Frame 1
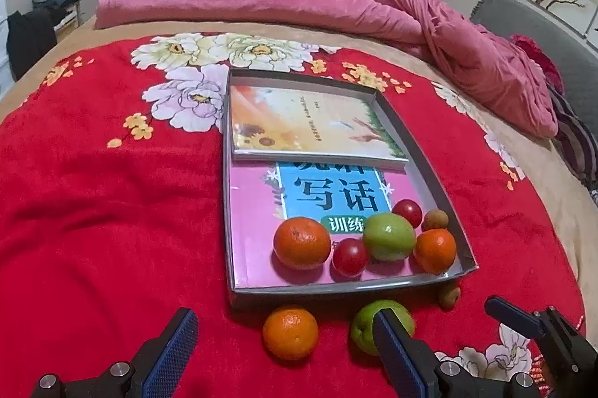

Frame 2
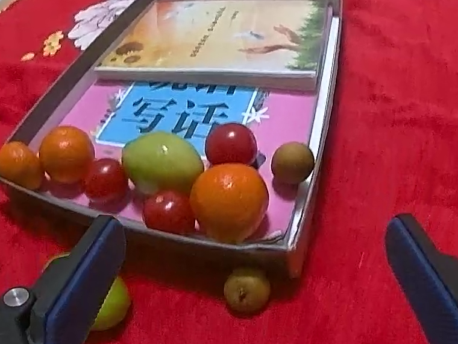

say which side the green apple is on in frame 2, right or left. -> left
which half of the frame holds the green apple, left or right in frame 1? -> right
